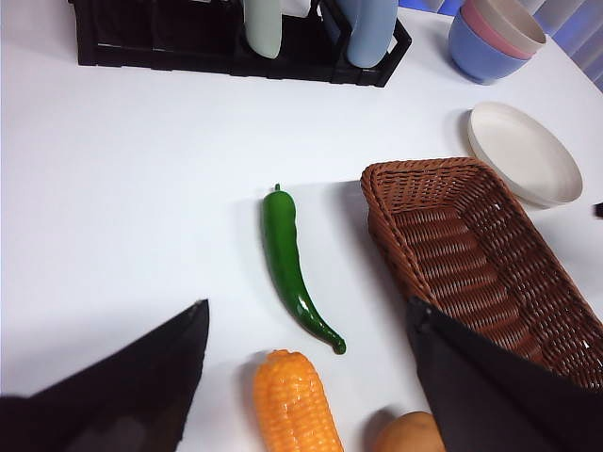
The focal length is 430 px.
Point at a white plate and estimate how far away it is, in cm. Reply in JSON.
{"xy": [523, 153], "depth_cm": 67.6}
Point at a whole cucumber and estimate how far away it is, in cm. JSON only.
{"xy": [290, 268], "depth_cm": 37.9}
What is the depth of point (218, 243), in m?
0.390
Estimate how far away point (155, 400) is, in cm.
9.4
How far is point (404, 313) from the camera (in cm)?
42.2
